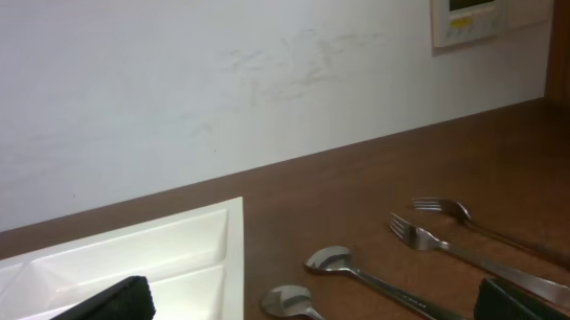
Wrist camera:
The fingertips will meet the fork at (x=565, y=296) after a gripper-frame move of 20.9 centimetres right, 13.8 centimetres down and 13.7 centimetres forward.
